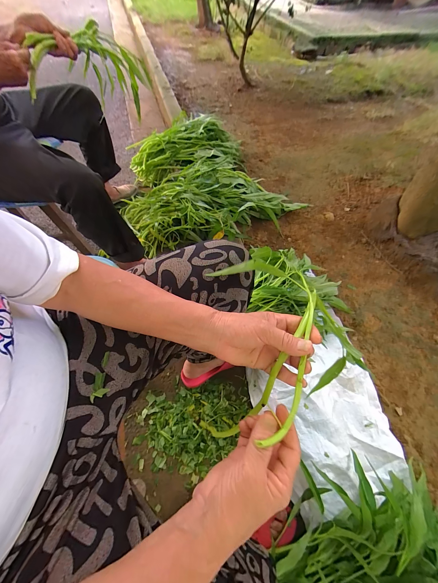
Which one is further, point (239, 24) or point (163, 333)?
point (239, 24)

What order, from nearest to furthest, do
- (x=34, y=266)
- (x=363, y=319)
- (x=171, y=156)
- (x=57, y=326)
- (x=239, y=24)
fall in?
(x=34, y=266)
(x=57, y=326)
(x=363, y=319)
(x=171, y=156)
(x=239, y=24)

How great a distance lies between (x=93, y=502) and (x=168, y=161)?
1.15 m

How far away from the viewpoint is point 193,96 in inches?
58.90

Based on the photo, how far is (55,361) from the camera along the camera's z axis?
280 millimetres

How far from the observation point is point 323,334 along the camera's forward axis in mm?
741

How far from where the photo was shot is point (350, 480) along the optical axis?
1.589 feet

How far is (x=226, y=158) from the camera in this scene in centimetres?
107.0

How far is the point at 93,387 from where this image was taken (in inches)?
11.78

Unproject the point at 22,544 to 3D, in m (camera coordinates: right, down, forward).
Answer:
(-0.193, 0.249, 0.219)

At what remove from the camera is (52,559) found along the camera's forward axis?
0.22 metres

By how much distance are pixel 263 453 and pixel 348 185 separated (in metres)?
1.24

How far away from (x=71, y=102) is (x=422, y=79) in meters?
2.56

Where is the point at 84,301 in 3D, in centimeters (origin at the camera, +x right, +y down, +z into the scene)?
(-17.2, 1.2, 28.4)

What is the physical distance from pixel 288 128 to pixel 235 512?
1787mm

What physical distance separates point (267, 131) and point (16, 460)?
1758mm

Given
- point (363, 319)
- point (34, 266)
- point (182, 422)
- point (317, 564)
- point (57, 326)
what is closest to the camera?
point (34, 266)

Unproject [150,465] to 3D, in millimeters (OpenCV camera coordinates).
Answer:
(-185, 469, 599)

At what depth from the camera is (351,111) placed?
1577 mm

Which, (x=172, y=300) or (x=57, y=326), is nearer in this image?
(x=172, y=300)

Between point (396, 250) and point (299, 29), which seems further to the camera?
point (299, 29)

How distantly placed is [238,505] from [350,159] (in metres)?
1.50

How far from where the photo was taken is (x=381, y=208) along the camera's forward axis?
3.125 ft
